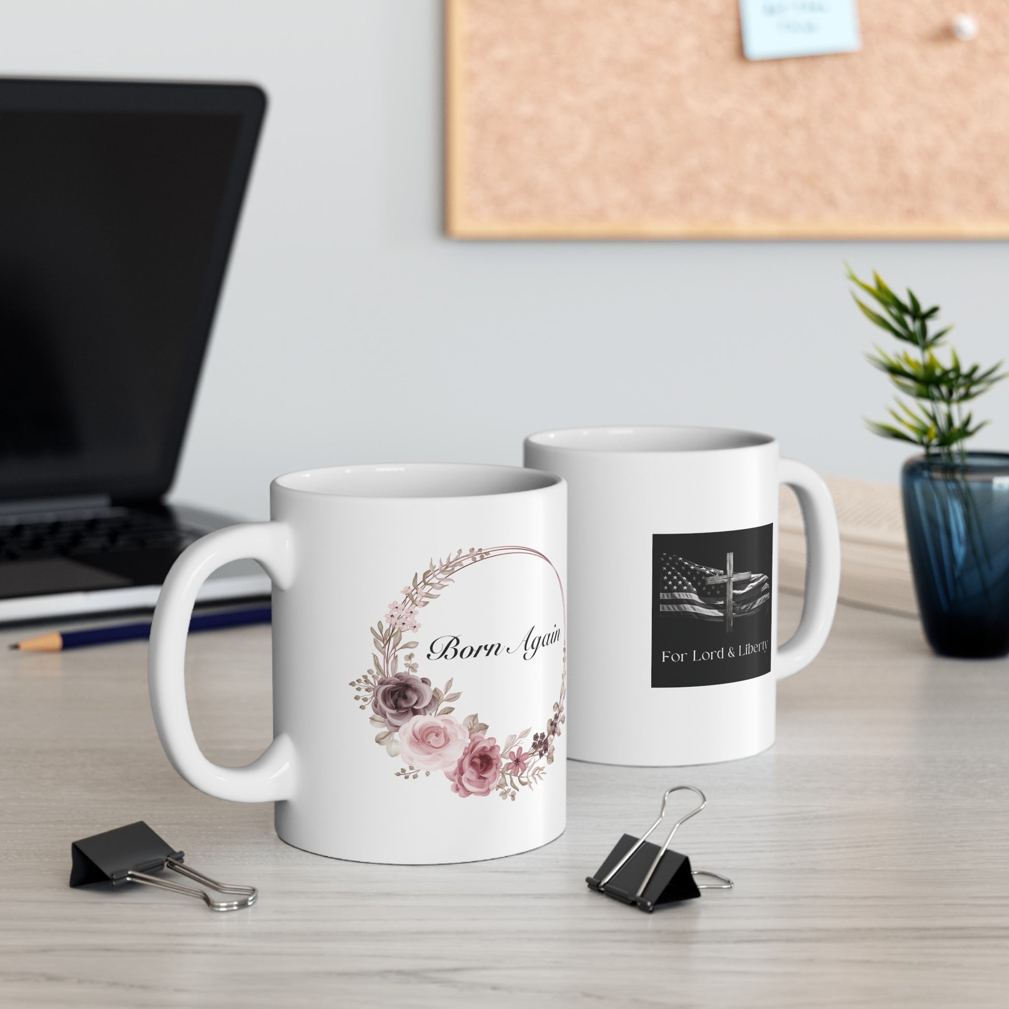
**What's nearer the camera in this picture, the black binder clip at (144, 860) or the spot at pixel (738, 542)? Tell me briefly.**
Looks like the black binder clip at (144, 860).

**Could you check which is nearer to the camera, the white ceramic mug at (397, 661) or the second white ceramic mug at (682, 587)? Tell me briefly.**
The white ceramic mug, by the look of it.

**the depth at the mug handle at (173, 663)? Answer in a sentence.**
It's about 50.4 cm away.

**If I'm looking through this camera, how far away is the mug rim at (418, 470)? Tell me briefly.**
57.2 cm or so.

